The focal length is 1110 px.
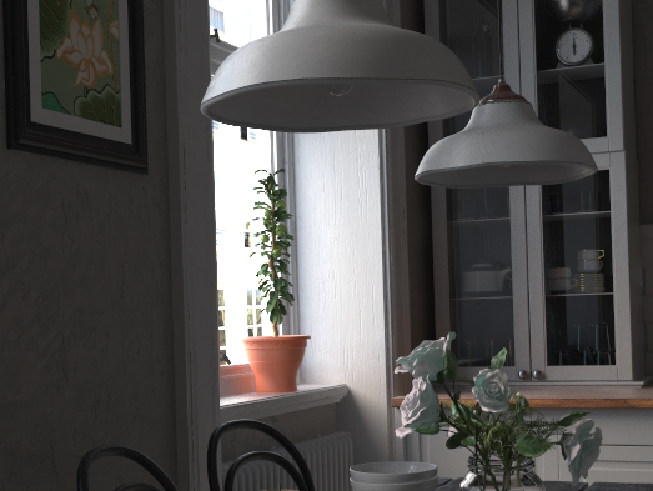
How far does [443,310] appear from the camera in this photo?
464 cm

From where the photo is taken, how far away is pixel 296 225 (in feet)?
14.6

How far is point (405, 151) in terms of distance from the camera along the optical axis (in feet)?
15.1

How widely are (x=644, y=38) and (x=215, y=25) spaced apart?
7.28m

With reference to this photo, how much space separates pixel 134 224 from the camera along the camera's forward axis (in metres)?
2.72

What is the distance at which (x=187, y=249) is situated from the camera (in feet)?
9.47

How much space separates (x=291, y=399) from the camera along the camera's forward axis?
385 cm

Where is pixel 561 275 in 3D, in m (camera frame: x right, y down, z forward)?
(0.94, 0.12, 4.47)

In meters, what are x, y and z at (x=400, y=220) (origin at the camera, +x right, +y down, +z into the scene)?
(0.29, -0.10, 4.42)

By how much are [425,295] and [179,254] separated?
2068 mm

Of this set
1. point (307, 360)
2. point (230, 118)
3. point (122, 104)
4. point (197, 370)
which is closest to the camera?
point (230, 118)

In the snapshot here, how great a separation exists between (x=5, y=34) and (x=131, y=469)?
1048mm

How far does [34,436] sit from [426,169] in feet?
3.27

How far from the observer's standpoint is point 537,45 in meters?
4.55

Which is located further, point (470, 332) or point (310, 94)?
point (470, 332)

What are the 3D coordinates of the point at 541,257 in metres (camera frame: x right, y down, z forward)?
(0.87, 0.05, 4.49)

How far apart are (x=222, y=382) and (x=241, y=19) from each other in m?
8.71

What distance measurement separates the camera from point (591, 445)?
63.4 inches

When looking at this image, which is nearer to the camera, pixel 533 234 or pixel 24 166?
pixel 24 166

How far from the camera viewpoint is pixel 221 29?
1160 centimetres

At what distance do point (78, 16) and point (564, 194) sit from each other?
8.13ft

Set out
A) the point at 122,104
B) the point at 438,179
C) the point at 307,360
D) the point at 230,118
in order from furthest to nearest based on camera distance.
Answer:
the point at 307,360 > the point at 122,104 > the point at 438,179 > the point at 230,118

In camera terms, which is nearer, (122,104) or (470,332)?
(122,104)
